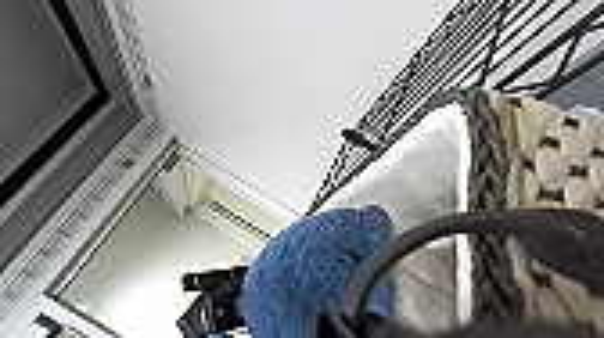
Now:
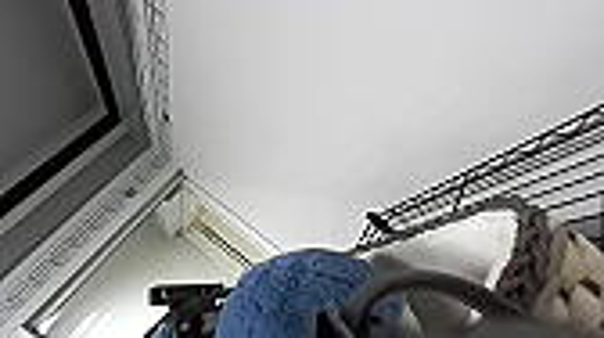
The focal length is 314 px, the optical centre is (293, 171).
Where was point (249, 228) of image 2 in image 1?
[251, 188]
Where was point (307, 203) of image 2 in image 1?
[292, 141]
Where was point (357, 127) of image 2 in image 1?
[316, 38]
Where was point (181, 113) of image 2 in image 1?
[162, 71]
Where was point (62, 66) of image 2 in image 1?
[43, 44]
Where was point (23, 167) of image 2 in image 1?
[24, 149]
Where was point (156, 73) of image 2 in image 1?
[127, 31]
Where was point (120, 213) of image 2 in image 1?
[120, 184]
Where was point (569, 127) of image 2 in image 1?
out of view
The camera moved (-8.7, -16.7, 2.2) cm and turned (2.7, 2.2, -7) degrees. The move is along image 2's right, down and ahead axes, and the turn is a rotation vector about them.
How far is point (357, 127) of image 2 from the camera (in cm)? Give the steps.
Same point in image 1: (316, 38)
Lens distortion: small
Without the rotation = (316, 38) rotated by (-2.7, -2.2, 7) degrees = (318, 58)
Shift in y = 58 − 127 = -69 px
Pixels from centre = 58 − 171 = -113 px
Depth = (focal length × move down − pixels from centre × move ahead) ÷ shift = (314 × (-16.7) − (-113) × 2.2) ÷ (-69) = (-5243.8 − (-248.6)) ÷ (-69) = -4995.2 ÷ (-69) = 72.4 cm
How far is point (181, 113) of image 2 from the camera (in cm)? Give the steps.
Same point in image 1: (162, 71)
Lens distortion: small
Without the rotation = (162, 71) rotated by (-2.7, -2.2, 7) degrees = (162, 70)
Shift in y = 70 − 113 = -43 px
Pixels from centre = 70 − 171 = -101 px
Depth = (focal length × move down − pixels from centre × move ahead) ÷ shift = (314 × (-16.7) − (-101) × 2.2) ÷ (-43) = (-5243.8 − (-222.2)) ÷ (-43) = -5021.6 ÷ (-43) = 116.8 cm
